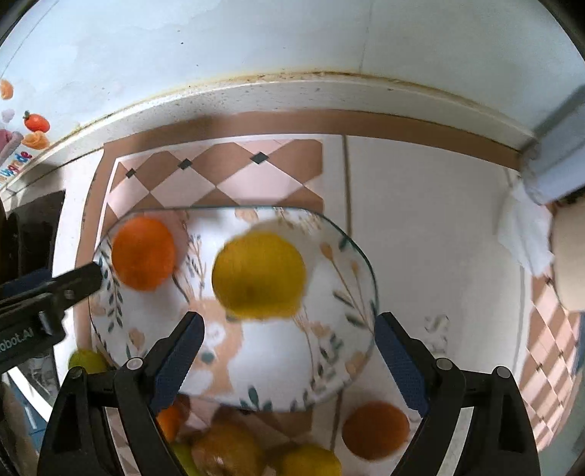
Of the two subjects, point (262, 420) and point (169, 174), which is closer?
point (262, 420)

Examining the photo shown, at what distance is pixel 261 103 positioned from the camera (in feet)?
0.72

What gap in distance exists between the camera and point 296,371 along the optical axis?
6.51 inches

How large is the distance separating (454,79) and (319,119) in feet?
0.52

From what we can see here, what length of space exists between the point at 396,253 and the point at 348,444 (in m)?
0.17

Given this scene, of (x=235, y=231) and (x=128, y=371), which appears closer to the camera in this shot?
(x=128, y=371)

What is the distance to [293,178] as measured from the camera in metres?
0.21

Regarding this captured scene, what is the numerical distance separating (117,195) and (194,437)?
11.39 inches

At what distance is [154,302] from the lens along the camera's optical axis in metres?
0.19

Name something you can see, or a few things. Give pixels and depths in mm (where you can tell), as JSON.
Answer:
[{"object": "white skirting", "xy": [290, 94], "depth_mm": 205}, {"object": "yellow fruit", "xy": [258, 274], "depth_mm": 129}, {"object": "grey block", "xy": [565, 147]}]

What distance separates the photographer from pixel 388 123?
0.714ft

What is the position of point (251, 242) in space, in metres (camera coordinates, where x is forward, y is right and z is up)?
(0.135, -0.024, -0.003)

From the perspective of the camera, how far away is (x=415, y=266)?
0.19 metres

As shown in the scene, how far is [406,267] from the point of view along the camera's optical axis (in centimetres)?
18.7

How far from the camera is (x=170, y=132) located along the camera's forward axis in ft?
0.77

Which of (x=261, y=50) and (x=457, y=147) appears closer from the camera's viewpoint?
(x=261, y=50)

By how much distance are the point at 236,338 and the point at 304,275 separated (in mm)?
84

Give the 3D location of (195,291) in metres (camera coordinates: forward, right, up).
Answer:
(0.188, -0.084, -0.046)
